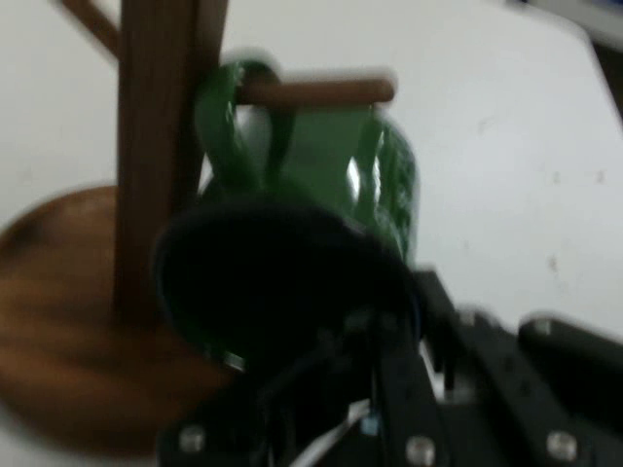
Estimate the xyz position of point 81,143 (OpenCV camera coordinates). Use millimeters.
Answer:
(-121, -47, 312)

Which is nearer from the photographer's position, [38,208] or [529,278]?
[38,208]

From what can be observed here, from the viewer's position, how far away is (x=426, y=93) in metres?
0.456

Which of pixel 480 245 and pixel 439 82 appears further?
pixel 439 82

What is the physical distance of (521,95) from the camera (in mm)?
498

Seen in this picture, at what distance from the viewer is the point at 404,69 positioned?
46.8cm

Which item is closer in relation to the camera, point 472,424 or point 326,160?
point 472,424

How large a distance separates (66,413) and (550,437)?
18.8 cm

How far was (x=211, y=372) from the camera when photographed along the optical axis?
24.5 cm

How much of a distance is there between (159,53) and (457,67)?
386 mm

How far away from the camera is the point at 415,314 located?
168 millimetres

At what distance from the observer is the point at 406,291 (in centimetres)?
17.0

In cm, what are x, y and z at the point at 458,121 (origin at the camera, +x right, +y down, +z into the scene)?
(11.0, -8.4, 44.6)

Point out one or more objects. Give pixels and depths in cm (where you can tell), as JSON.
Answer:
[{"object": "green mug", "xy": [380, 174]}, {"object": "post", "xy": [157, 146], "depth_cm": 17.8}]

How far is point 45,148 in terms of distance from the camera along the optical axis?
0.302 m

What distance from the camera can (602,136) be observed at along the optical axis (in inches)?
19.54

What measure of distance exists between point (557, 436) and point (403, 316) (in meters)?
0.066
